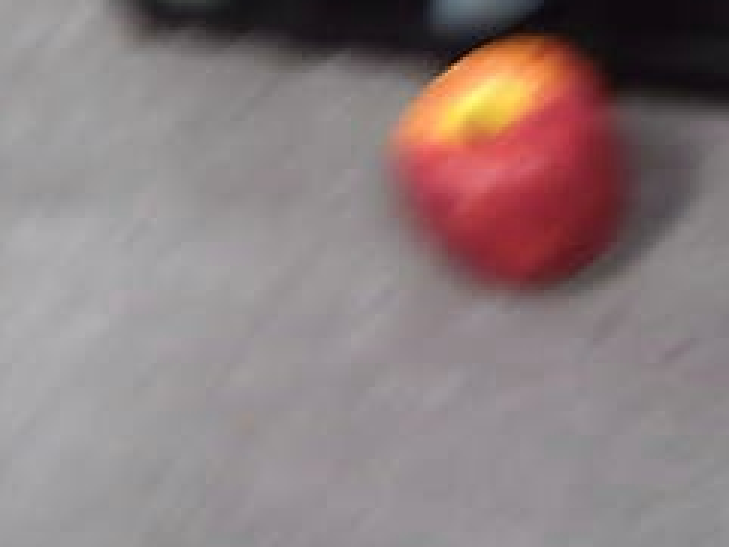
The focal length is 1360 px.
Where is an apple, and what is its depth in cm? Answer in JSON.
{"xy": [506, 155], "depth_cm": 40.5}
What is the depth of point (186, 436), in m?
0.46
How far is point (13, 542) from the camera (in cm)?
45.6
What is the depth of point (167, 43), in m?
0.59
